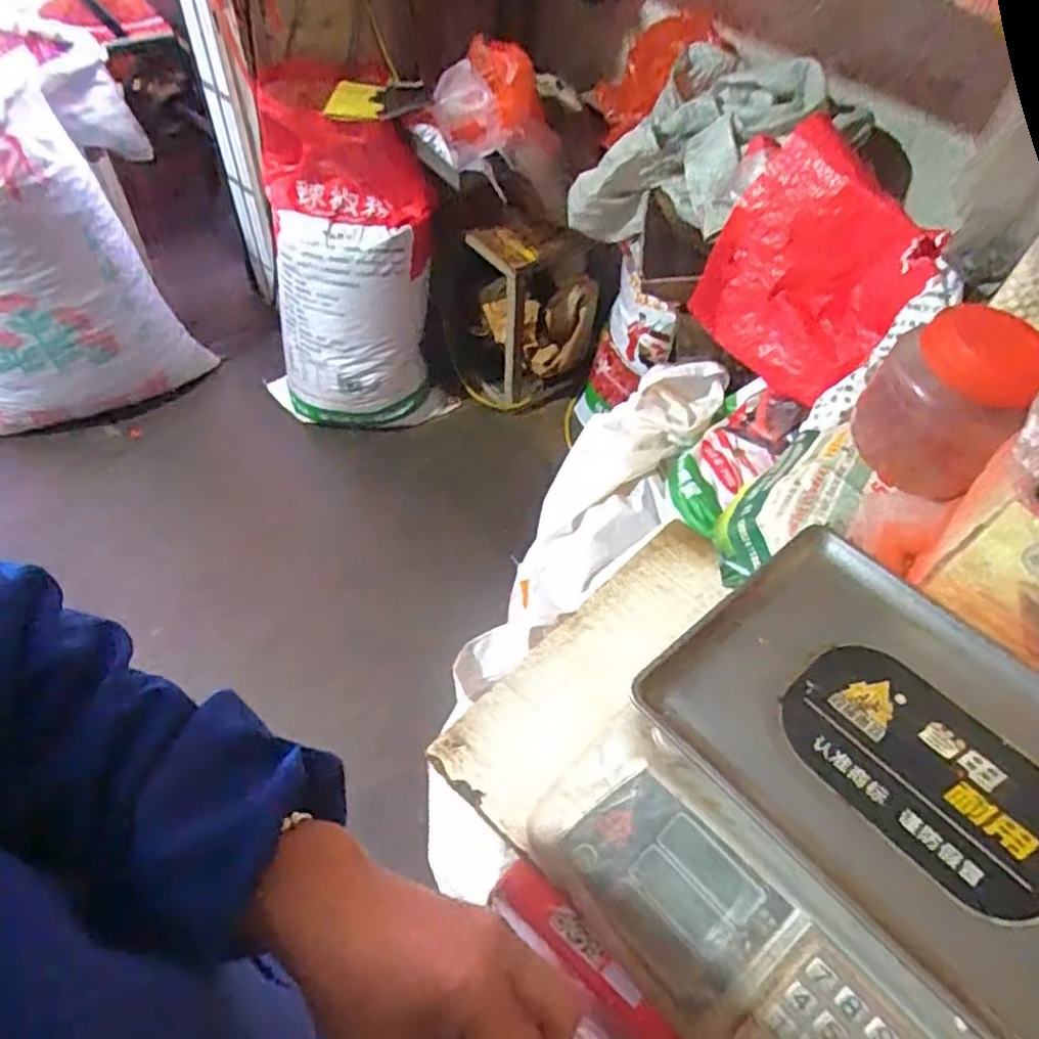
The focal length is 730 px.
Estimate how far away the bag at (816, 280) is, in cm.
99.4
